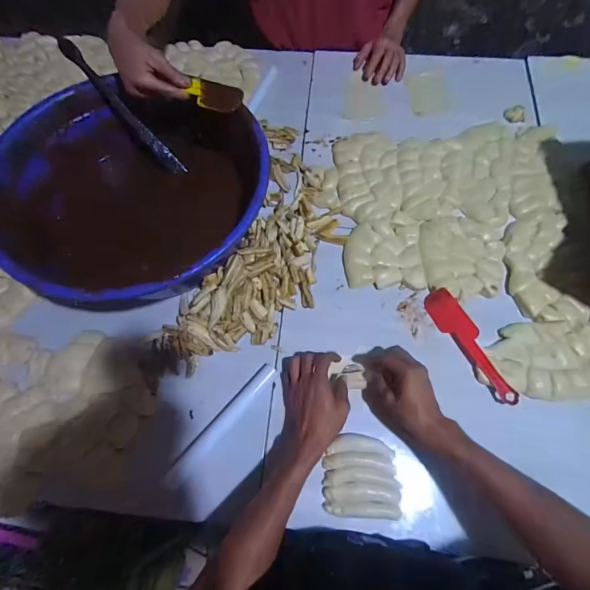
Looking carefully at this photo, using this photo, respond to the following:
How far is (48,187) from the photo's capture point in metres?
0.553

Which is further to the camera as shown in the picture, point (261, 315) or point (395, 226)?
point (395, 226)

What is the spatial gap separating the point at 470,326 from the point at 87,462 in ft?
2.034

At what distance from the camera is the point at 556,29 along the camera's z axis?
106.9cm

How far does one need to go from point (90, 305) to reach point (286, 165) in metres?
0.449

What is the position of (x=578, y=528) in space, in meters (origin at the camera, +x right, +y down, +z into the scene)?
(0.277, 0.228, 0.326)

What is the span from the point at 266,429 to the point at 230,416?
2.34 inches

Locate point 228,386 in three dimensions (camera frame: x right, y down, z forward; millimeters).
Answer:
(-105, 146, 533)

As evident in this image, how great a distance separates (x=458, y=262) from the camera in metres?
0.584

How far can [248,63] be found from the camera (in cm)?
78.7

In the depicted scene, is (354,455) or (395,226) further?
(395,226)

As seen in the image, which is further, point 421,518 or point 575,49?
point 575,49

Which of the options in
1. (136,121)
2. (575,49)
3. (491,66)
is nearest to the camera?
(136,121)

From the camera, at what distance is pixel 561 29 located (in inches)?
41.93

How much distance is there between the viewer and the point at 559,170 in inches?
26.79

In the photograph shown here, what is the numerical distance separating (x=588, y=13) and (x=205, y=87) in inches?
50.02

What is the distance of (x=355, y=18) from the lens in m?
0.752

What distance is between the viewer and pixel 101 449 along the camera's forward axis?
19.77 inches

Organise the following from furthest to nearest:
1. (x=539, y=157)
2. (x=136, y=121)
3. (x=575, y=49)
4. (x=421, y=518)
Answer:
(x=575, y=49), (x=539, y=157), (x=136, y=121), (x=421, y=518)

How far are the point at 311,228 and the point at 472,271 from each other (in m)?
0.289

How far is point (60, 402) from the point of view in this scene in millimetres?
508

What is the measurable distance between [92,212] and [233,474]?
1.647 feet

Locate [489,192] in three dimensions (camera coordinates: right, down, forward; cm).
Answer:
(37.8, -20.0, 65.0)
